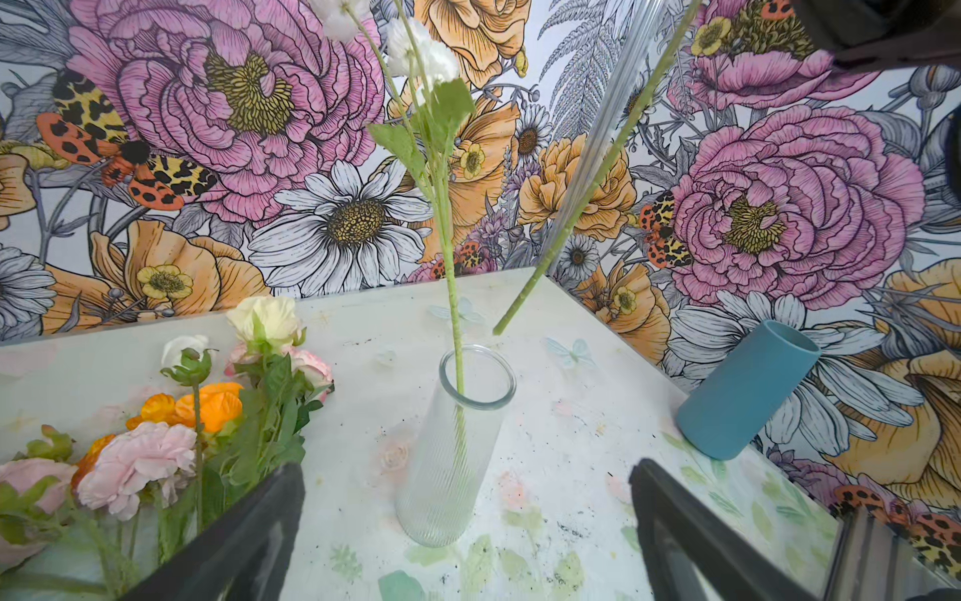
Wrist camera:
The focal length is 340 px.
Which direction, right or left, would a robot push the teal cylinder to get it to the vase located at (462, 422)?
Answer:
left
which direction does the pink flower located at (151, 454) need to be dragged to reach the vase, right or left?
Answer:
right
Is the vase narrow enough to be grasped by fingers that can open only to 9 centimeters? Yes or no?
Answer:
yes
